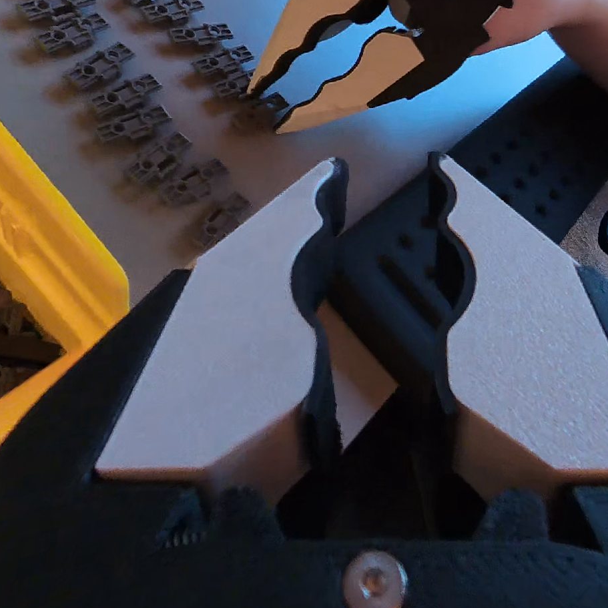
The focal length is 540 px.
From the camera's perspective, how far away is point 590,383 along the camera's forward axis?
0.071 m

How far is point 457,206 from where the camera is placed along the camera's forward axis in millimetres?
105

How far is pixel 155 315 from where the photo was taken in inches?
3.63

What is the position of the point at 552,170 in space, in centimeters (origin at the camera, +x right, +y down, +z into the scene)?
(18.2, -9.7, 35.6)

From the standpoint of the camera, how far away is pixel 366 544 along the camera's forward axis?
5.8 cm

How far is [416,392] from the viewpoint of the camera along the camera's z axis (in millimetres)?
286

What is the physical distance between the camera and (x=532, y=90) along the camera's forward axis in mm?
379

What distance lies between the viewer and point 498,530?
6.0 centimetres

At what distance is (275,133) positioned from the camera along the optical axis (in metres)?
0.316

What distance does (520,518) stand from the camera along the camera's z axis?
2.36 inches

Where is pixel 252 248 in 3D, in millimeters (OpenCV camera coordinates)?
(-8, -11, 102)
